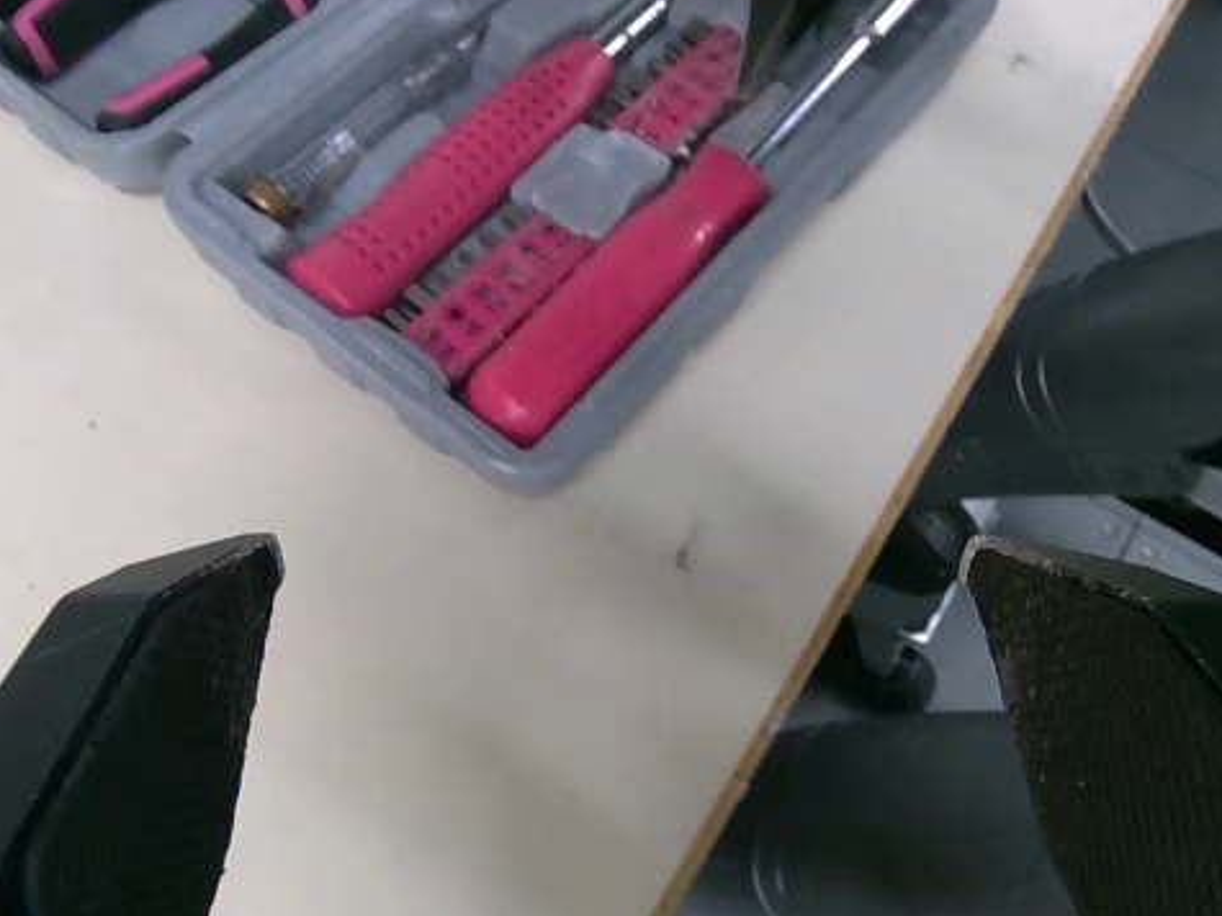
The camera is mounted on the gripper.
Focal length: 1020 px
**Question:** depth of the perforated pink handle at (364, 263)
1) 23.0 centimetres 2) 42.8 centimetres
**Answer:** 1

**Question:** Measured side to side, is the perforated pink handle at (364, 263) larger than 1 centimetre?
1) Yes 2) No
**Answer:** 1

